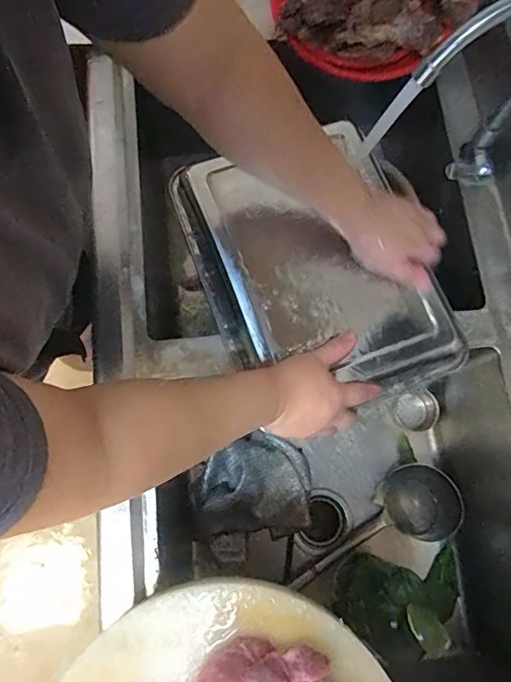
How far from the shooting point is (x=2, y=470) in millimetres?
248

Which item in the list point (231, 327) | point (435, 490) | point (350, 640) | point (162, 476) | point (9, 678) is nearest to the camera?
point (162, 476)

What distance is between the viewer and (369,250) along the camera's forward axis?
0.579 meters

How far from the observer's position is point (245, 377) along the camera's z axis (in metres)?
0.510

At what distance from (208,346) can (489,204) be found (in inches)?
17.50

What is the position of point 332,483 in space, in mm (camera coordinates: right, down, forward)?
(134, 248, 836)

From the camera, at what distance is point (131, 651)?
0.482 m

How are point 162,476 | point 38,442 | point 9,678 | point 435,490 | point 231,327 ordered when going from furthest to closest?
1. point 9,678
2. point 435,490
3. point 231,327
4. point 162,476
5. point 38,442

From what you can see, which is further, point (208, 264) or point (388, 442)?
point (388, 442)

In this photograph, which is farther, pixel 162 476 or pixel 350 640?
pixel 350 640

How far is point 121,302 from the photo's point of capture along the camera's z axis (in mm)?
631

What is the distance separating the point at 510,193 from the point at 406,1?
0.318m

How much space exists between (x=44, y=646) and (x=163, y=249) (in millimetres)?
1018

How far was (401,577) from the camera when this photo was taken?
0.660 meters

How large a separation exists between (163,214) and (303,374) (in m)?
0.536

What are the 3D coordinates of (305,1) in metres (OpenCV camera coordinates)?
(0.071, -0.484, 0.688)

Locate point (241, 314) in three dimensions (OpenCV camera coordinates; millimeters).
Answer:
(-18, -33, 599)

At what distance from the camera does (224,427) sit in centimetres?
44.4

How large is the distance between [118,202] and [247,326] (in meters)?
0.257

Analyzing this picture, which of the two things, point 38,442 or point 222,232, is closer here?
point 38,442

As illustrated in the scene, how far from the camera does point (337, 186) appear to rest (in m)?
0.550

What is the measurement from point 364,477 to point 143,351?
456mm

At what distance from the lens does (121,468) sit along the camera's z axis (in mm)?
336
